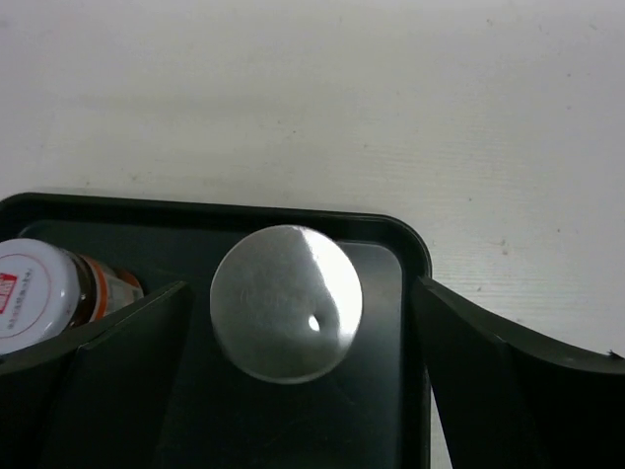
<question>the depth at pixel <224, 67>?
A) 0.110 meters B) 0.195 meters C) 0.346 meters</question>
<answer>C)</answer>
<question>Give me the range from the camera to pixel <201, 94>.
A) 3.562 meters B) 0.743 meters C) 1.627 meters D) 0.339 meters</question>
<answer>D)</answer>
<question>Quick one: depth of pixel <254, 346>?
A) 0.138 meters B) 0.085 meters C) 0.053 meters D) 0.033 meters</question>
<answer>A)</answer>
